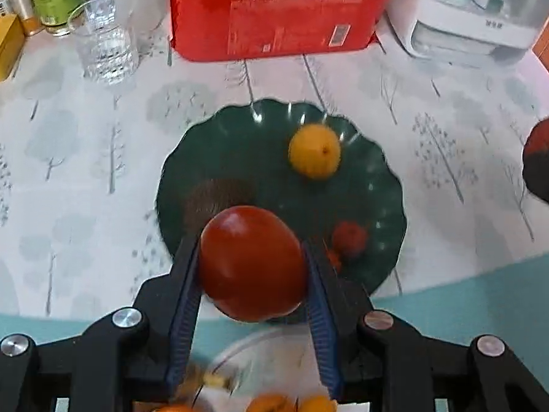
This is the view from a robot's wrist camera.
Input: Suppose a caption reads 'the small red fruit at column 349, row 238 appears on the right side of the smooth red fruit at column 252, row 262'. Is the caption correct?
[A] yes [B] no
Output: [A]
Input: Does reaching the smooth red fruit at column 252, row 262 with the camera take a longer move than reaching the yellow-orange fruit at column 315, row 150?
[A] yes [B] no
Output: [B]
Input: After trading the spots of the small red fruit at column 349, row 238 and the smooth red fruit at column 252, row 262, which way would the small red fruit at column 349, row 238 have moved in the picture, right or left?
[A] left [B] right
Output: [A]
